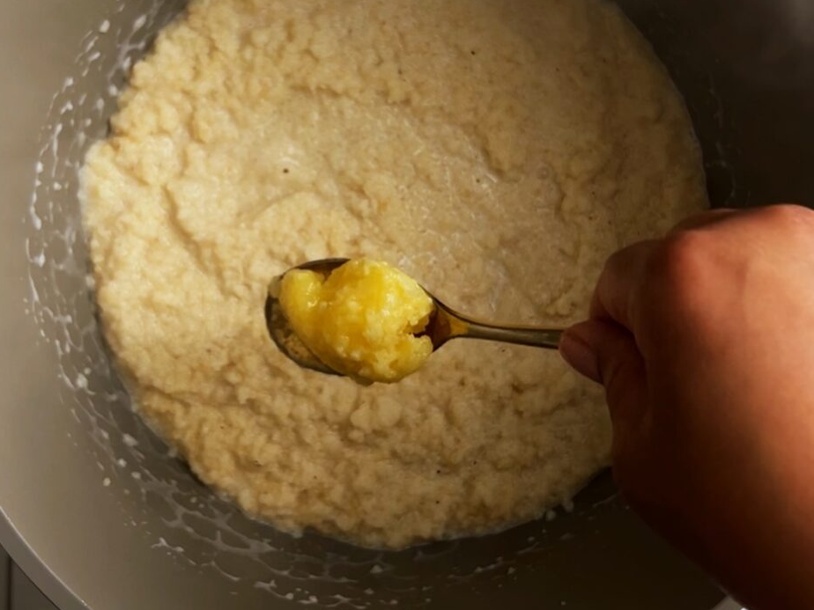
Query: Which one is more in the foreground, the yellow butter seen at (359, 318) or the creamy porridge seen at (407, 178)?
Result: The yellow butter
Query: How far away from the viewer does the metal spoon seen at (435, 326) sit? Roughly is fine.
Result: About 409 mm
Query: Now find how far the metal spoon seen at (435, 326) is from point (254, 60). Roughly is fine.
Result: About 111 mm
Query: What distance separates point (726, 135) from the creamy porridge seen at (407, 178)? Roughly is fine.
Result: About 102 mm
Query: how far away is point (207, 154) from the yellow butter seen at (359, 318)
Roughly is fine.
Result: About 96 mm
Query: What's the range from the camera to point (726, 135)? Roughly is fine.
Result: About 448 mm
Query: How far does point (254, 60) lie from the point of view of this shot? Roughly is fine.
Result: About 459 mm
